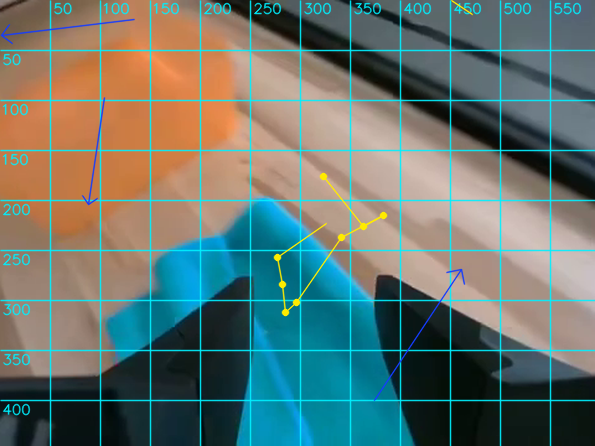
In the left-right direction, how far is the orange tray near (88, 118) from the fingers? left 8 inches
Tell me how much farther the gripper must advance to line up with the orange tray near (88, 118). roughly 11 inches
